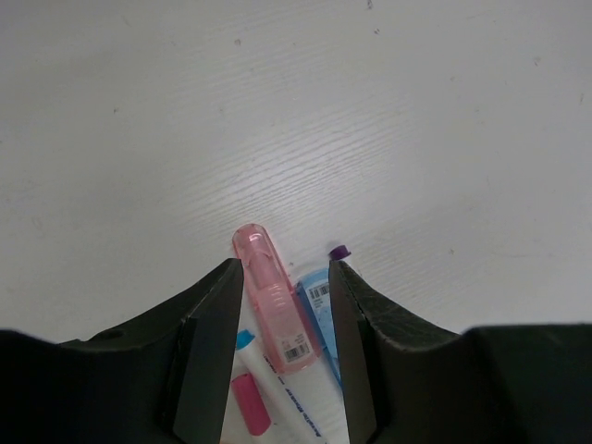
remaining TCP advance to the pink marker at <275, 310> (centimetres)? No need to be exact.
1

